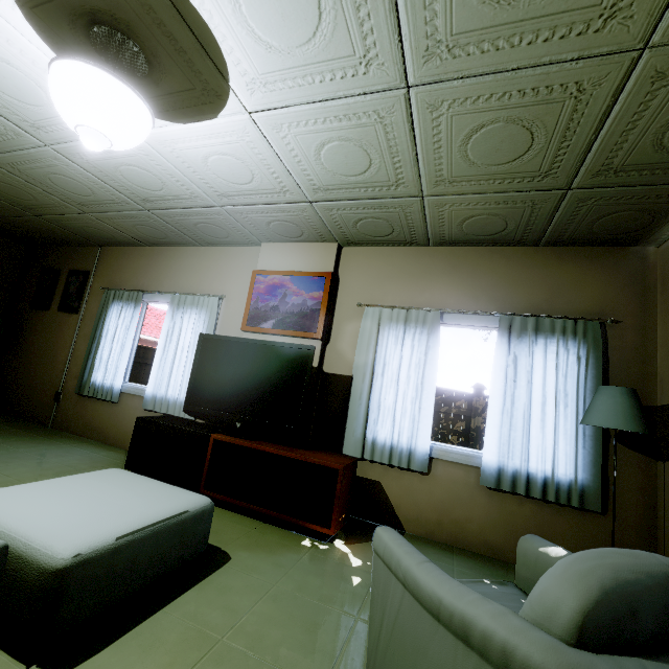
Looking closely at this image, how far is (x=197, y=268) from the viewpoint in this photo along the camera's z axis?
454 cm

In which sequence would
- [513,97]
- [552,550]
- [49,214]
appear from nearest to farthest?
[552,550]
[513,97]
[49,214]

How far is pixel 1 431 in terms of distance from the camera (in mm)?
4270

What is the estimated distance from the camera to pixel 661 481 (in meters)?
2.53

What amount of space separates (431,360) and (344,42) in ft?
8.19

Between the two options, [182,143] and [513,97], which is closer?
[513,97]

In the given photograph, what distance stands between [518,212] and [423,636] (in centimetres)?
283

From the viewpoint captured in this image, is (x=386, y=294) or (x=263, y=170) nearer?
(x=263, y=170)

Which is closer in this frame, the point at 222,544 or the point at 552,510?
the point at 222,544

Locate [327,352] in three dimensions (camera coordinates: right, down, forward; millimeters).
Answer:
(-75, 201, 3674)

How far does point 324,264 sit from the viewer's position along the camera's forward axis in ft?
12.4

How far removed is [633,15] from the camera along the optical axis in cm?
132

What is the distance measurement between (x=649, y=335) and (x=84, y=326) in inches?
267

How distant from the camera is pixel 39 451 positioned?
3727 millimetres

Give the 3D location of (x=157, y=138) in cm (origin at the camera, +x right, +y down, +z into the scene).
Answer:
(-132, -146, 250)

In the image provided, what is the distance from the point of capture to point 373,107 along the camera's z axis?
193 centimetres

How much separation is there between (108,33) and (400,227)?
2411mm

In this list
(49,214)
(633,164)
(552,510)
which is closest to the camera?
(633,164)

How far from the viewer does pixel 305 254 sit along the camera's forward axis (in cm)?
389

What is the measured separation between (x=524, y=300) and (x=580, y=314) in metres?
0.46

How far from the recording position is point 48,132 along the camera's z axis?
103 inches

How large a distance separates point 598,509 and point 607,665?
2.63 metres

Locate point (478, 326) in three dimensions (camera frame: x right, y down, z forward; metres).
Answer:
(1.40, -0.08, 3.25)
